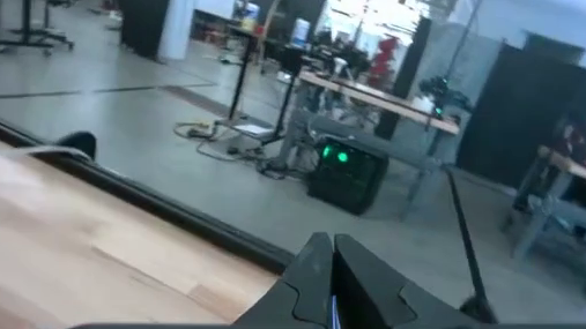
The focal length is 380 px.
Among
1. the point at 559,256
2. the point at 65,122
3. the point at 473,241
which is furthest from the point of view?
the point at 559,256

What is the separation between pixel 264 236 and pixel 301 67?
5.041ft

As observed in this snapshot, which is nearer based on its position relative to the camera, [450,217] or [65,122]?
[65,122]

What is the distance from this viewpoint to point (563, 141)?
10.805 ft

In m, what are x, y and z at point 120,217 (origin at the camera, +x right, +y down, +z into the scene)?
(-0.209, 0.065, 0.453)

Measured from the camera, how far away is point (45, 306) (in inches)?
12.07

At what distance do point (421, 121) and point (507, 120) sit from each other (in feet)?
5.306

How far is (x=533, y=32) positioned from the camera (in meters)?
3.662

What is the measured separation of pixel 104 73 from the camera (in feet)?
13.658

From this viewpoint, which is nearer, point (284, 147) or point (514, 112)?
point (284, 147)

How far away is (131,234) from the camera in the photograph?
0.427 metres

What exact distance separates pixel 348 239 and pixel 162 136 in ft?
10.334

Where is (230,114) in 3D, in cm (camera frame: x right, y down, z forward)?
(-61.7, -48.7, 375.5)

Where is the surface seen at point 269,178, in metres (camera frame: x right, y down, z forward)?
(-0.181, 0.112, 2.957)

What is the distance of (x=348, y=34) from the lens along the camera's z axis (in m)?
3.613

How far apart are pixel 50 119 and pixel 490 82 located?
3953 mm

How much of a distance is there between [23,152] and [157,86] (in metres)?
4.118

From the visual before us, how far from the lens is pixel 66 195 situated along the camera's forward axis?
46.1 cm

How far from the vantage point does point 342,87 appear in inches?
110.50

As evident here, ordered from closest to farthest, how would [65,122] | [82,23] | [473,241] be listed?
[65,122]
[473,241]
[82,23]

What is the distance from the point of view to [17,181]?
1.508 ft

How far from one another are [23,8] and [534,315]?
5.310 meters
